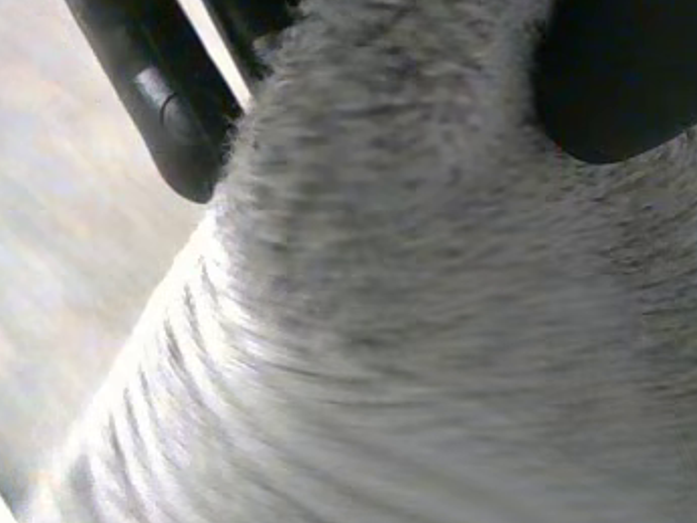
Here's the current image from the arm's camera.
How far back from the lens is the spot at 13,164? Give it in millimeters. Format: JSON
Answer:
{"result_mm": 812}
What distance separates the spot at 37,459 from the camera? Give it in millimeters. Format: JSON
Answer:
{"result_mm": 716}
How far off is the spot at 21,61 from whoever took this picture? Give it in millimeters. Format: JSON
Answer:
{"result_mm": 847}
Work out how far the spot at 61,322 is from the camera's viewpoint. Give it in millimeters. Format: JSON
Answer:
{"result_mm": 741}
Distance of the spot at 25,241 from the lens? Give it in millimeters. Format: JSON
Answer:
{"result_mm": 782}
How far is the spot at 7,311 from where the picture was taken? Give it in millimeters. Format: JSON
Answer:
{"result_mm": 770}
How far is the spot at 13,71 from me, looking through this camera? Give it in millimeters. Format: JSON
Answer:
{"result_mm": 846}
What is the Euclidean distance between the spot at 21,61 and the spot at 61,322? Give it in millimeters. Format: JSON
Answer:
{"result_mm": 298}
